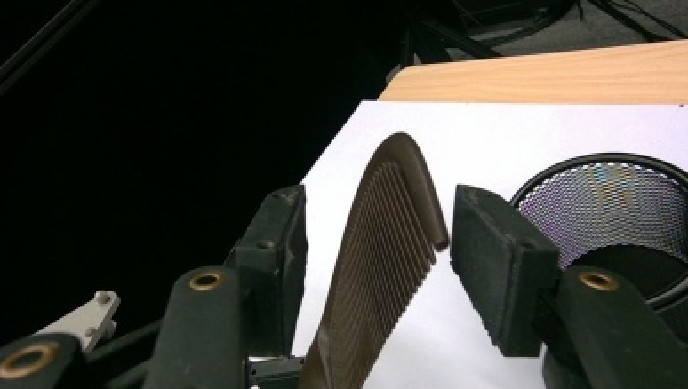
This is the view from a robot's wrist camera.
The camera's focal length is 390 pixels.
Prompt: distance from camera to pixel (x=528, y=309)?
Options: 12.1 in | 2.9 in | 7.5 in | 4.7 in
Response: 2.9 in

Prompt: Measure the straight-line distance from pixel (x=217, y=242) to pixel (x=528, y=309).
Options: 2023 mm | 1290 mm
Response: 1290 mm

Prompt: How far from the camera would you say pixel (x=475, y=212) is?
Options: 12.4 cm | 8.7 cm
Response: 8.7 cm

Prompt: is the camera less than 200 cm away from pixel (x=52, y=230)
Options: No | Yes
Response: Yes

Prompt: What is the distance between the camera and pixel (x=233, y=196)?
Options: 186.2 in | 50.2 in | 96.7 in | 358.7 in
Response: 50.2 in

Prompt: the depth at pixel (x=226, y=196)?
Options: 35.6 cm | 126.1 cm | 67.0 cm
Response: 126.1 cm

